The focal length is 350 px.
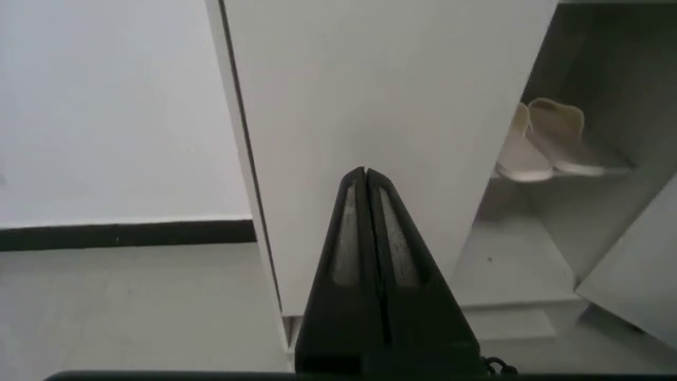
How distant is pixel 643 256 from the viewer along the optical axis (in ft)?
1.705

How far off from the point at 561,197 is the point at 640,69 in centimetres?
26.1

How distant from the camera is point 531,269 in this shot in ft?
2.205

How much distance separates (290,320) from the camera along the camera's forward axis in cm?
70.3

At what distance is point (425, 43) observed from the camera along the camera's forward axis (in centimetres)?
30.4

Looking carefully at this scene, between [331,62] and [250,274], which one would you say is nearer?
[331,62]

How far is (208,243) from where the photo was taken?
2.923ft

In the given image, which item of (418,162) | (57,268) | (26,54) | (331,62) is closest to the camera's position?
(331,62)

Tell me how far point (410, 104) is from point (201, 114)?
18.62 inches

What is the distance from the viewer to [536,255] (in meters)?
0.693

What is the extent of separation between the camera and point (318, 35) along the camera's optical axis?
0.291 metres

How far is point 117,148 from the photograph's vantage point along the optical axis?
709 millimetres

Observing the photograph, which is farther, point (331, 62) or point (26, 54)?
point (26, 54)

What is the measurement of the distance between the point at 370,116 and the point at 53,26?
1.865 ft

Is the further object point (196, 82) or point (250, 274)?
point (250, 274)

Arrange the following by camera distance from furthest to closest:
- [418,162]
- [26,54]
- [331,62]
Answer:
[26,54] > [418,162] > [331,62]

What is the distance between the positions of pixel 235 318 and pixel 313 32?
0.652 m

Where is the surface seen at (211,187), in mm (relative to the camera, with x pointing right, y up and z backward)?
(-287, 17, -789)

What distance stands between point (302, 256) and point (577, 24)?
62.5 cm

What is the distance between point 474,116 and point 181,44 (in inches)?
19.44

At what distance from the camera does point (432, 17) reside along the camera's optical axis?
290mm

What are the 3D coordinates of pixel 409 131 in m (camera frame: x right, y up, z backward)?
(0.076, 0.067, -0.364)

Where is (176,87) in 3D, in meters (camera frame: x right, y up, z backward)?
(-0.294, 0.197, -0.630)
